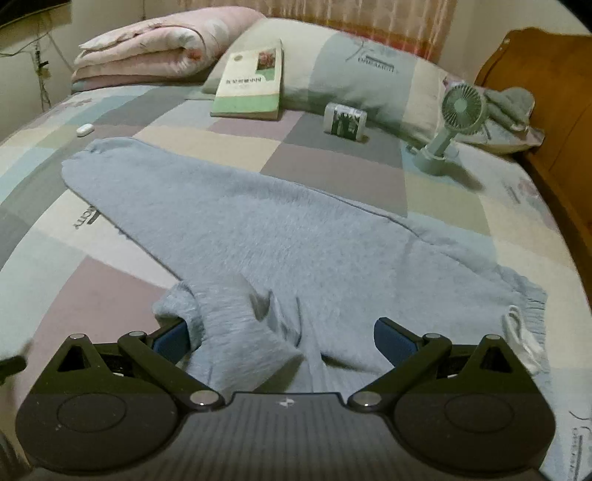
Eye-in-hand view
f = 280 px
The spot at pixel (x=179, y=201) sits 0.370 metres from the camera.
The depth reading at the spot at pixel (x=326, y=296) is 0.285 metres.
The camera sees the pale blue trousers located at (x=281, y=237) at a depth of 0.335 metres.
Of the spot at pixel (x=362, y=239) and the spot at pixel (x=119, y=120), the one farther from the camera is the spot at pixel (x=119, y=120).
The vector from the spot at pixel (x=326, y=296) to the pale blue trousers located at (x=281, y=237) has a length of 0.095 metres.
